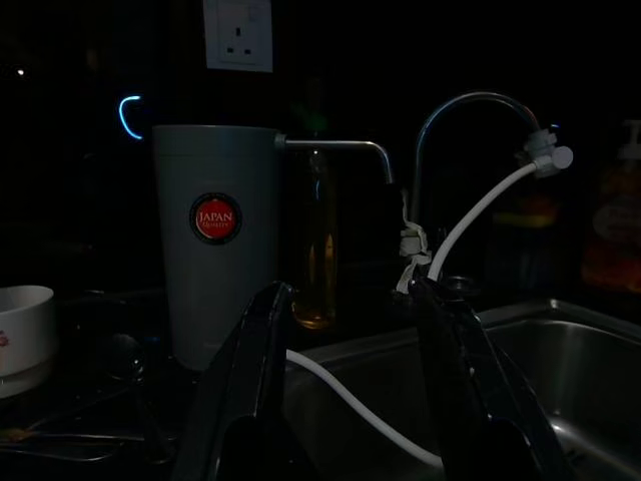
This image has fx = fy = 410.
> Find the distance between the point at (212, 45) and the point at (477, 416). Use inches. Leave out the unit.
19
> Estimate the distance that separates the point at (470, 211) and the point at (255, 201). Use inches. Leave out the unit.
10
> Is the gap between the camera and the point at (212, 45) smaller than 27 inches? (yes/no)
yes
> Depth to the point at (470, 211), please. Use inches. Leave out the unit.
19
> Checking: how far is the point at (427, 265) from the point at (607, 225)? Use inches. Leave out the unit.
13
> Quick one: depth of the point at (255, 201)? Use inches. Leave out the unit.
15
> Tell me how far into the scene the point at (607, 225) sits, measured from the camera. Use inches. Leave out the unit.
25
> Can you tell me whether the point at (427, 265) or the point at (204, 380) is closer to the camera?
point at (204, 380)
